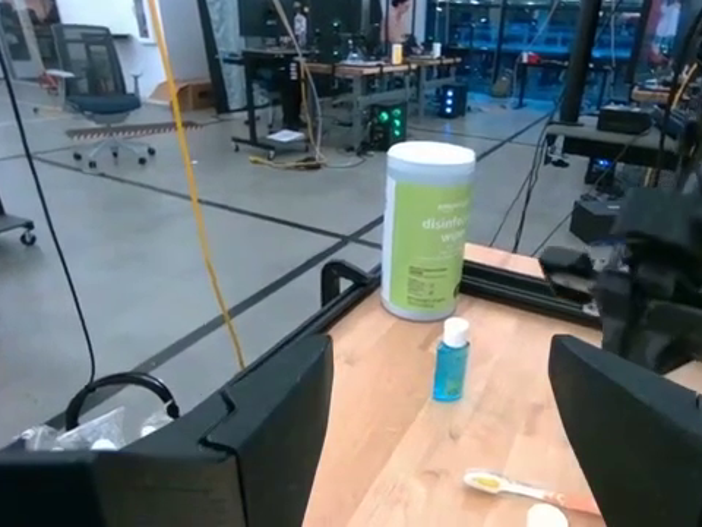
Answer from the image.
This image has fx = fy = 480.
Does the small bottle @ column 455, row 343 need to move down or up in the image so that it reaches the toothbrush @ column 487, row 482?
down
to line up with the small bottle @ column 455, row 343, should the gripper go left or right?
right
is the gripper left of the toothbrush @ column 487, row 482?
Yes.
